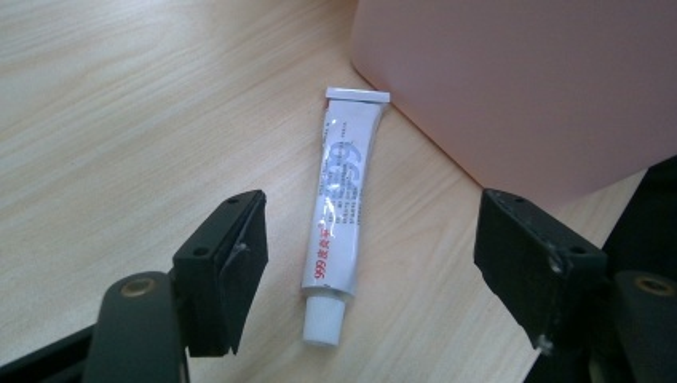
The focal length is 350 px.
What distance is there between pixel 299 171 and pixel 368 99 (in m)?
0.053

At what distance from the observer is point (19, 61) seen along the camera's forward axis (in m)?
0.161

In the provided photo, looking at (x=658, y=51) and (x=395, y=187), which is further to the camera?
(x=395, y=187)

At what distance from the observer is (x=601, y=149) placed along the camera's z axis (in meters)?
0.127

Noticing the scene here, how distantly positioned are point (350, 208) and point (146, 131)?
10.1cm

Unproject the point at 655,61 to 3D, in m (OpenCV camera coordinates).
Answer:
(0.093, -0.038, 0.101)

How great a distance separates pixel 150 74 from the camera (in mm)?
173

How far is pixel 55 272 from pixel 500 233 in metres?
0.155

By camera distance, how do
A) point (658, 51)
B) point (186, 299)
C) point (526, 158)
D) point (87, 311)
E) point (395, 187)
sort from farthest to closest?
point (395, 187), point (526, 158), point (87, 311), point (658, 51), point (186, 299)

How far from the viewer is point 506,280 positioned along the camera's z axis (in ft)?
0.280

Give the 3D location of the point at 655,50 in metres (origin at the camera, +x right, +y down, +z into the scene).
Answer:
(0.091, -0.041, 0.099)

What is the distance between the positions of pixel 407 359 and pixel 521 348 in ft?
0.183

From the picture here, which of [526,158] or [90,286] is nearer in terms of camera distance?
[90,286]

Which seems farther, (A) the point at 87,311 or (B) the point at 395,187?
(B) the point at 395,187

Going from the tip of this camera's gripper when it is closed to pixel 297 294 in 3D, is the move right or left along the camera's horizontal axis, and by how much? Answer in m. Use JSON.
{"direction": "left", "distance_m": 0.027}

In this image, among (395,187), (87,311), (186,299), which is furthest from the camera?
(395,187)

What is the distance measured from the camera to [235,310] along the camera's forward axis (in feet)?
0.248

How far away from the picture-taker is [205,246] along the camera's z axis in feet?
0.230

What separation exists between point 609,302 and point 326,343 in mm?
89

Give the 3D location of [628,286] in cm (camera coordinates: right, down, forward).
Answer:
(5.3, 1.7, 6.2)

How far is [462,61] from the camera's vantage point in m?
0.147

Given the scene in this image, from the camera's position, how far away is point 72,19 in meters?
0.176

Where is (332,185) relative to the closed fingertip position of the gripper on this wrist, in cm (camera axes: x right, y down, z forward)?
(-1.2, -1.0, 3.9)

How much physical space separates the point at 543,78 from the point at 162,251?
6.39 inches

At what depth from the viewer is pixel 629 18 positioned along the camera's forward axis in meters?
0.099

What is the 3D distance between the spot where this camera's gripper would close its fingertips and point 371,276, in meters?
0.052

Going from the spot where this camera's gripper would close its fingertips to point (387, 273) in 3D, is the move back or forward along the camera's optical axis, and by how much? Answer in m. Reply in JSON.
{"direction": "forward", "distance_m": 0.044}
